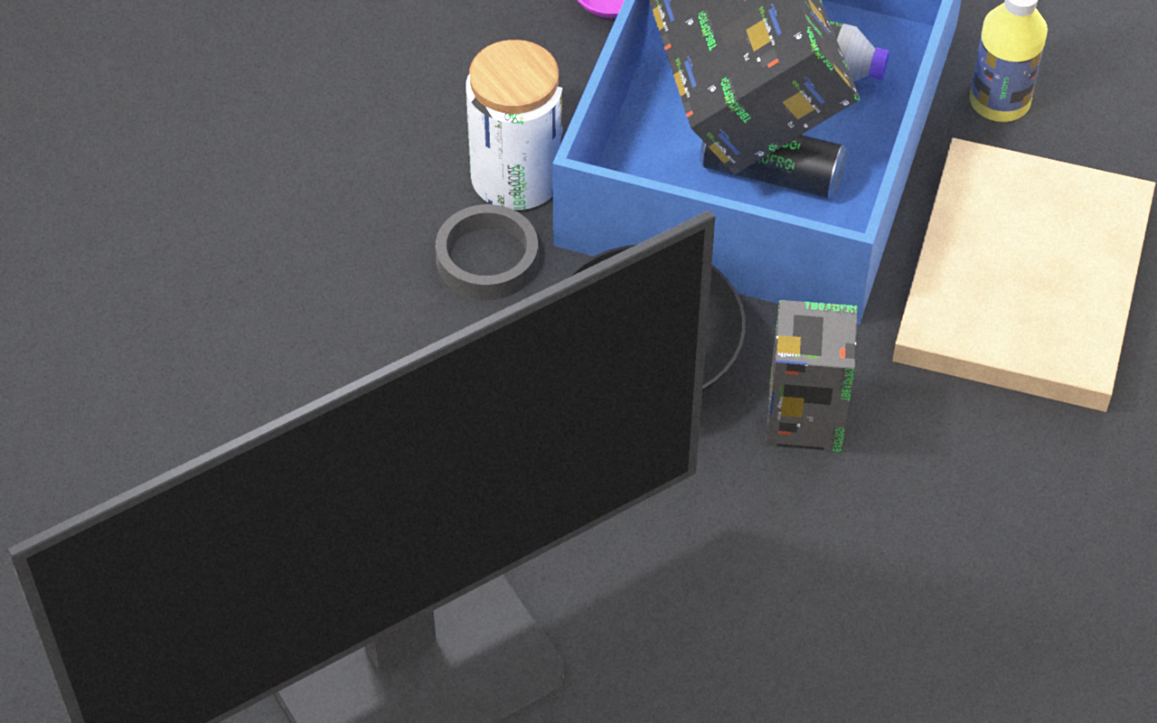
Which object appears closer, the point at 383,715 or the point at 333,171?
the point at 383,715

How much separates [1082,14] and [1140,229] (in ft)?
1.00

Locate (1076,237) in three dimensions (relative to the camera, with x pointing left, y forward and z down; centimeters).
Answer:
(-46.8, 226.0, -11.7)

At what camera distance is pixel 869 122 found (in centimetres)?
237.6

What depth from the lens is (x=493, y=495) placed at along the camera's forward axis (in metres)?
1.88

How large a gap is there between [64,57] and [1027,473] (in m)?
1.05

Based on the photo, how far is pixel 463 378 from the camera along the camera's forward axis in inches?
68.24

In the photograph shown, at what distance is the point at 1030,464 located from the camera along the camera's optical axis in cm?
214.4

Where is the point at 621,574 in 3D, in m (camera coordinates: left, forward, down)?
(-0.037, 2.077, 0.184)

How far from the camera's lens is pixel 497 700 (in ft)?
6.54

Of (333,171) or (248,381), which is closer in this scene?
(248,381)

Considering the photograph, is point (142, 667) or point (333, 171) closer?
point (142, 667)

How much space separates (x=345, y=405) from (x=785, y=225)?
61.1cm

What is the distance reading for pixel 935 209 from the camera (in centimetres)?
227.9

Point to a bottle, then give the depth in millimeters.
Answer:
(1008, 61), 2311 millimeters

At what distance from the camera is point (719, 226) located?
2186 millimetres

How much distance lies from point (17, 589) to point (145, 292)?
0.33 meters

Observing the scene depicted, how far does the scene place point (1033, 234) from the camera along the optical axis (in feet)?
7.42
